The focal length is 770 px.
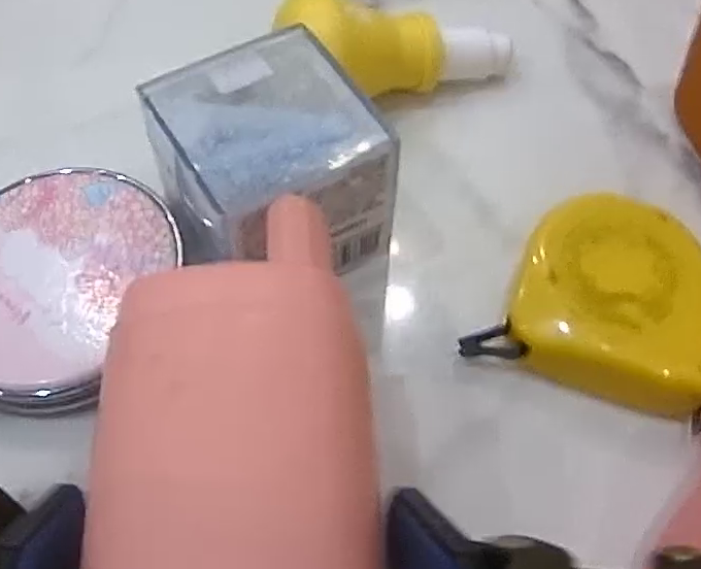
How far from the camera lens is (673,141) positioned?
22.7 centimetres

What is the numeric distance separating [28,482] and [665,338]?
150 millimetres

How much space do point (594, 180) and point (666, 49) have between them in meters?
0.08

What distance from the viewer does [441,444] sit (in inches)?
6.77

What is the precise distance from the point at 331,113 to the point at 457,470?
0.08 meters

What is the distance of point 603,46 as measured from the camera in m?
0.25

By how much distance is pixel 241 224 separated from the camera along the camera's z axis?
0.518 feet

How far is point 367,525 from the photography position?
0.395 feet

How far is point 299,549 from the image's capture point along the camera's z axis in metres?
0.11

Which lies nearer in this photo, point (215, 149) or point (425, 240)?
point (215, 149)

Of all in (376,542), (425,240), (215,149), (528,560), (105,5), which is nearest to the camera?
(528,560)

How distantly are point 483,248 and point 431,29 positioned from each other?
0.218 ft

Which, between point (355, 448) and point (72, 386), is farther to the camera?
point (72, 386)

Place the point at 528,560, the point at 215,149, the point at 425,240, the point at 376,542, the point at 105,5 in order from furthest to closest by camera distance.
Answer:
the point at 105,5 > the point at 425,240 > the point at 215,149 > the point at 376,542 > the point at 528,560

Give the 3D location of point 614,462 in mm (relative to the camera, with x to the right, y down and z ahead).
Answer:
(62, 40, 169)

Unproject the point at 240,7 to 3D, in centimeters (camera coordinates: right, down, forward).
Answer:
(-3.7, -9.8, 26.0)

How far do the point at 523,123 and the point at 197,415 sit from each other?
150mm

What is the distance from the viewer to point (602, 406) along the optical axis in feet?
0.58

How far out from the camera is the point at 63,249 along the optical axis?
18.4 centimetres

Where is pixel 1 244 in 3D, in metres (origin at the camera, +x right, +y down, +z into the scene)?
(-0.089, -0.011, 0.185)

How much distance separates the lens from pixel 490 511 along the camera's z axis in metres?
0.16

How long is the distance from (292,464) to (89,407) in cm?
7.8
